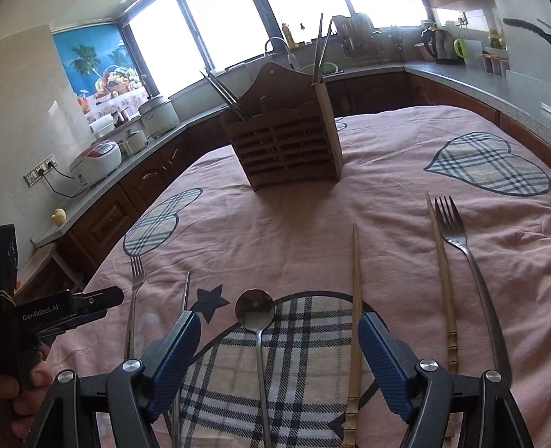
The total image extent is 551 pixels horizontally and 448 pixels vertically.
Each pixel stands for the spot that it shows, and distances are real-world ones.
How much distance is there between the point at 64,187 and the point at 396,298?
65.90 inches

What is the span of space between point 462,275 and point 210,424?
21.0 centimetres

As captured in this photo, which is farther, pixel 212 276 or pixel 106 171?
pixel 106 171

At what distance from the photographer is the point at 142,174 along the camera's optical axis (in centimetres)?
116.3

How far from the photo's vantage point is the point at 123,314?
24.7 centimetres

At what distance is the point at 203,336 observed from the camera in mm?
190

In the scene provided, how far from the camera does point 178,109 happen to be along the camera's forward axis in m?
1.950

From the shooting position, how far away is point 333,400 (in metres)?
0.120

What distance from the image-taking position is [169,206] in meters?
0.455

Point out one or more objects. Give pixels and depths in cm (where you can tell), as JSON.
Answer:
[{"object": "wooden chopstick", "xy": [355, 314]}, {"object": "spoon", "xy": [257, 327], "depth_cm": 18.3}]

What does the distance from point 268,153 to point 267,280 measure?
0.183 metres

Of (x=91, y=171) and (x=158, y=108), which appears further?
(x=158, y=108)

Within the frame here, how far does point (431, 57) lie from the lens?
1008 mm

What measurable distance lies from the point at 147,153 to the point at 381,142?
119.8 cm

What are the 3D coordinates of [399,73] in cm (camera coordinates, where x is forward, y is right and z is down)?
(99.6, 61.8, -77.5)

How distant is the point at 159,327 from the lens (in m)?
0.213

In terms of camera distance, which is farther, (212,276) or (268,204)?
(268,204)

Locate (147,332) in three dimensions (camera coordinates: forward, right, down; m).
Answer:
(0.212, -0.129, 0.106)
